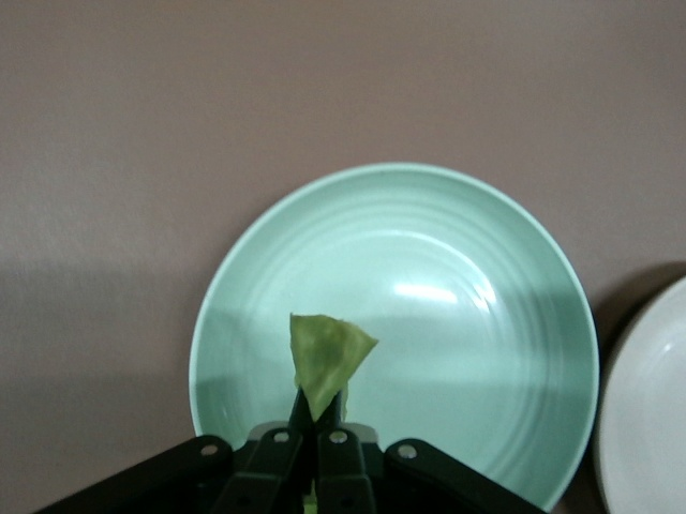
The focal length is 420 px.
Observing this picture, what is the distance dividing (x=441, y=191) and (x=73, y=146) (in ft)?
0.60

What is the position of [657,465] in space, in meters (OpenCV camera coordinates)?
(0.174, 0.114, 0.230)

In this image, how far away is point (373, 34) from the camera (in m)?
0.23

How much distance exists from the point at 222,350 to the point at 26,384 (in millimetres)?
99

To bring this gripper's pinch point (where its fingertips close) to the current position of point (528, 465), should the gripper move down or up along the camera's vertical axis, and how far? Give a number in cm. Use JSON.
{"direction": "down", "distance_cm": 4.3}

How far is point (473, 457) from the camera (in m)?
0.21

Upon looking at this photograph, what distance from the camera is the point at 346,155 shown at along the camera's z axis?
0.729 ft

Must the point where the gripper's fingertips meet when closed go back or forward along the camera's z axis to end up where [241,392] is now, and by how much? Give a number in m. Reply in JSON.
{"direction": "forward", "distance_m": 0.032}

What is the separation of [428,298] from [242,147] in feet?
0.41

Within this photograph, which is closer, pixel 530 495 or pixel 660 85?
pixel 530 495

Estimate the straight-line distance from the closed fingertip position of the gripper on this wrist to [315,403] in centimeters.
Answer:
2.7

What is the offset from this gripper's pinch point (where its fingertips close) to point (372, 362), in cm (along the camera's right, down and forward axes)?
(2.4, -1.1, 4.6)

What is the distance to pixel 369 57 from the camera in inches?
8.89

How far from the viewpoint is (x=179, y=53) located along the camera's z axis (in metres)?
0.21

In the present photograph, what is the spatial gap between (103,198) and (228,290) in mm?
83

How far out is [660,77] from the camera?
0.813 ft

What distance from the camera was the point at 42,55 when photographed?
205mm

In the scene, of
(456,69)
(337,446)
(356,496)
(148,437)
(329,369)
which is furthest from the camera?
(456,69)

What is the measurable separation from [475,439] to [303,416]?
0.12 m

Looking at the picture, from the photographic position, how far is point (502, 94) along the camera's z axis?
23.5cm

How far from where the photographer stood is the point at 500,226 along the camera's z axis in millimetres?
209

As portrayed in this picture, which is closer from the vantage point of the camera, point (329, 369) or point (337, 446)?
point (337, 446)

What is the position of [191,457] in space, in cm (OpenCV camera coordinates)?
(-4.1, 5.2, 10.8)

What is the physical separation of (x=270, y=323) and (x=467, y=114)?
15.7 centimetres

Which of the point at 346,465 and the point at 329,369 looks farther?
the point at 329,369

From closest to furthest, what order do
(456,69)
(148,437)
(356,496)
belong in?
(356,496), (148,437), (456,69)

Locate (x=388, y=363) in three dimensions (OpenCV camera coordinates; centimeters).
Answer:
(2.1, 5.2, 21.2)
